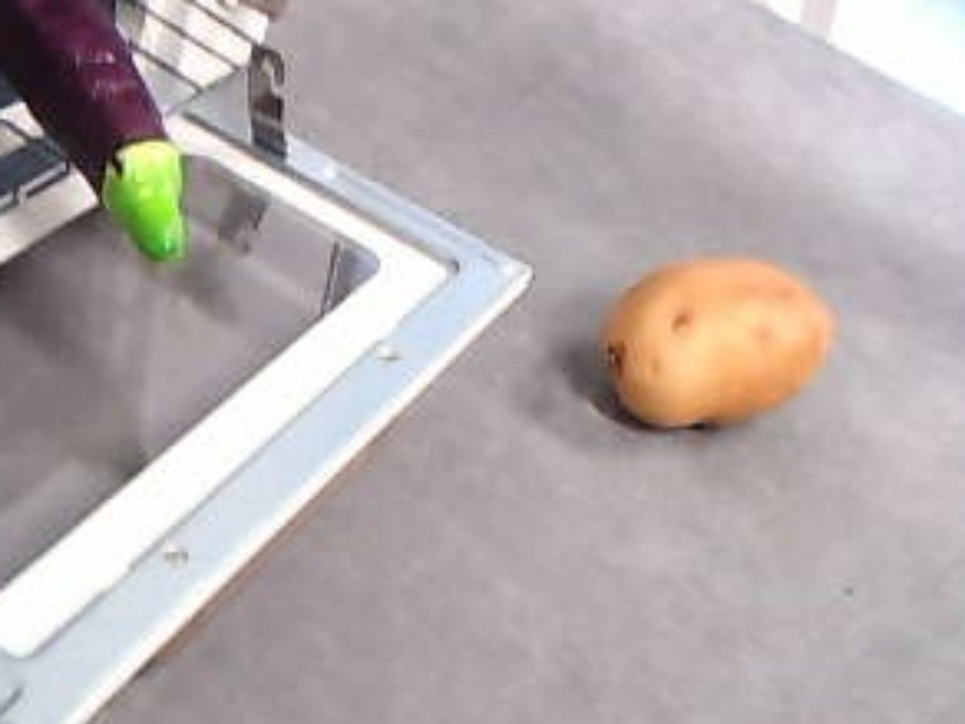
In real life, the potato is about 8.7 cm long.
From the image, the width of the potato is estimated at 6.1 cm.
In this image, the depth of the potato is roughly 54.9 cm.
